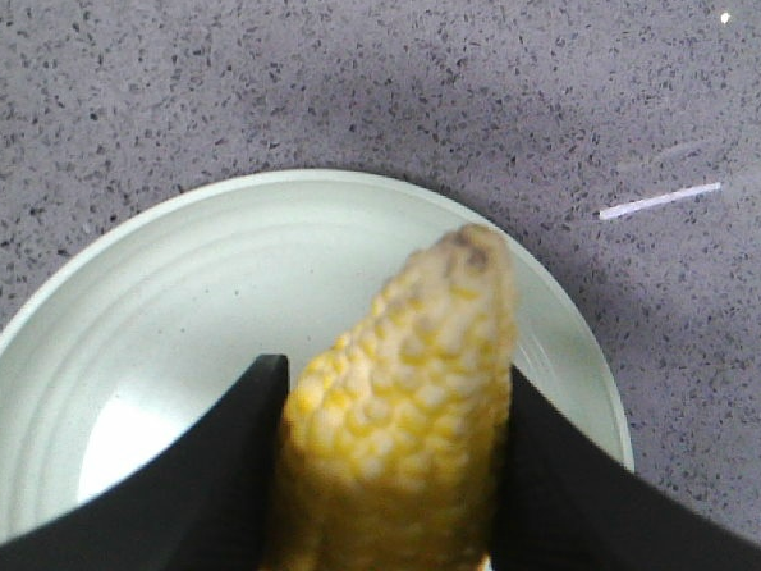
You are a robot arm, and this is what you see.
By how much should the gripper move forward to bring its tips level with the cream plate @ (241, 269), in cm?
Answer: Approximately 7.6 cm.
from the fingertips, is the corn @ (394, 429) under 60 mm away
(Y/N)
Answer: Y.
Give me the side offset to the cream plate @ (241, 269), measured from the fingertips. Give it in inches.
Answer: Left: 1.7 in.
